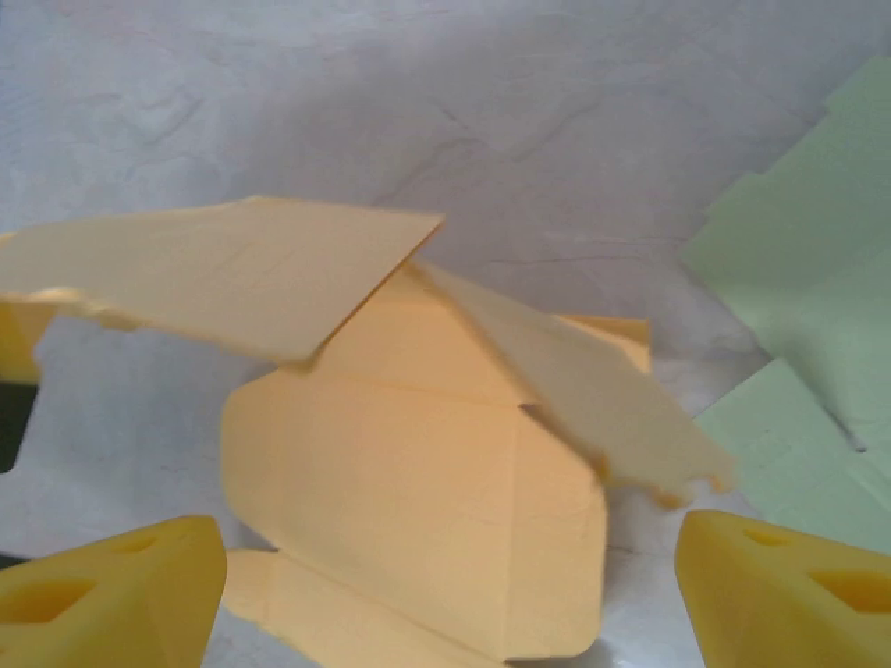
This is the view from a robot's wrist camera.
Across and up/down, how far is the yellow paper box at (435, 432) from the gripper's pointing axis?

4mm left, then 70mm down

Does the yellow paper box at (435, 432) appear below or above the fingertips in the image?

above

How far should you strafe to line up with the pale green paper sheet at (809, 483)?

119mm right

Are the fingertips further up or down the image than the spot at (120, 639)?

up

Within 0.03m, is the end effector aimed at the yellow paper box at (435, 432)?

no

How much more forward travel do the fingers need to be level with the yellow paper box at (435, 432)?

127mm

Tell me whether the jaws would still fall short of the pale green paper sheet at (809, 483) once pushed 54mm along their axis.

yes

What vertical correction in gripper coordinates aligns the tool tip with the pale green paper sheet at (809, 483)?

49mm down

